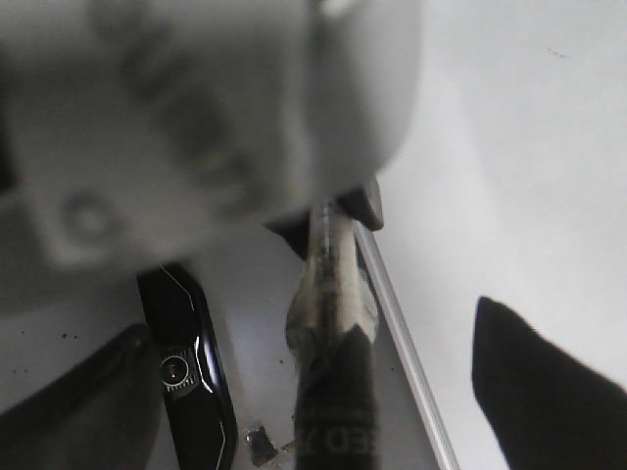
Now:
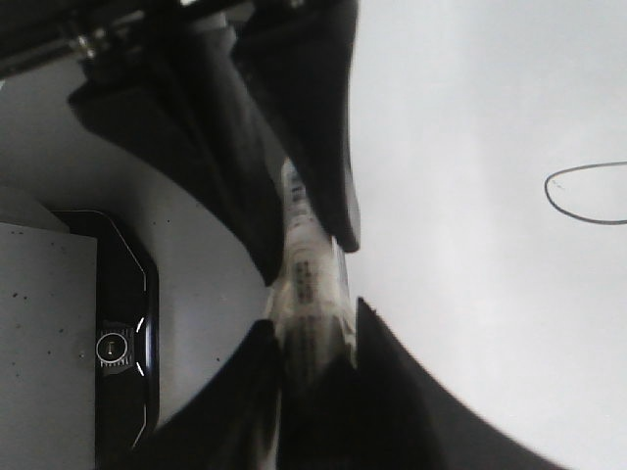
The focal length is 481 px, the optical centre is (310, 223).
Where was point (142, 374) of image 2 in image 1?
[210, 391]
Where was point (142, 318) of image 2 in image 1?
[197, 337]
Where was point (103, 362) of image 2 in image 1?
[169, 387]
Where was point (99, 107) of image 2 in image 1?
moved
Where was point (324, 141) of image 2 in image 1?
moved
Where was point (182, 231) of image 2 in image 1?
[215, 246]
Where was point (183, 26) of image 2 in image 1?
moved
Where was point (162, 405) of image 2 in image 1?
[238, 421]
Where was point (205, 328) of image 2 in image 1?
[261, 334]
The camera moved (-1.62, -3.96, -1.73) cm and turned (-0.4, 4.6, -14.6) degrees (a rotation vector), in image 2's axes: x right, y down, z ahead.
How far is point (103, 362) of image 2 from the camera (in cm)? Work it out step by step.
Match in image 1: (169, 387)
Lens distortion: small
Corrected for the turn = (169, 387) rotated by (0.4, -4.6, 14.6) degrees = (89, 341)
Shift in y = 341 - 362 = -21 px
Pixels from centre = 341 - 223 = 118 px
Depth = (focal length * move down - pixels from centre * move ahead) / shift = (481 * (-3.96) - 118 * (-1.73)) / (-21) = (-1904.76 - (-204.14)) / (-21) = -1700.62 / (-21) = 81.0 cm
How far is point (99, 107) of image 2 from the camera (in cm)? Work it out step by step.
Match in image 1: it moved, so can't triangulate
Depth ≈ 11.3 cm
